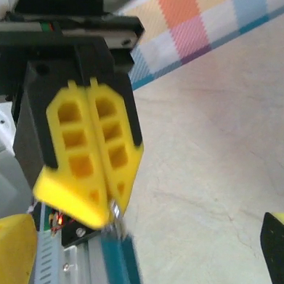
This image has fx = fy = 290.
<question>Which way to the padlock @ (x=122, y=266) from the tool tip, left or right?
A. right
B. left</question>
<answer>B. left</answer>
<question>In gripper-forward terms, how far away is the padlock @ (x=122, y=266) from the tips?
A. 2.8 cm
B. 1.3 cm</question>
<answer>B. 1.3 cm</answer>
